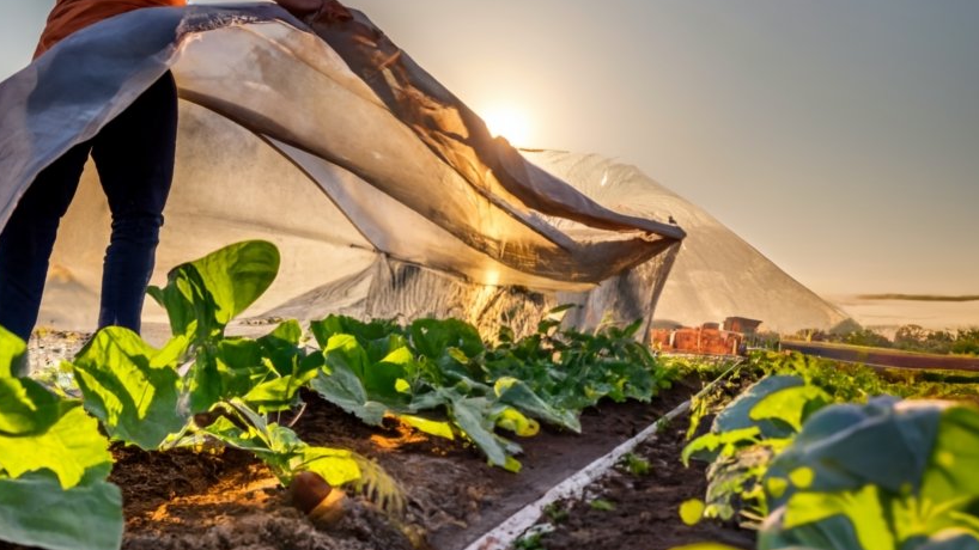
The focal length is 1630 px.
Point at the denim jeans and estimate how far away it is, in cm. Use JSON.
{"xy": [127, 201], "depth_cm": 440.1}
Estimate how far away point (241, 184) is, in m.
5.509
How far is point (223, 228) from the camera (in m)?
5.509
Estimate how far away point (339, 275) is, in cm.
595.9
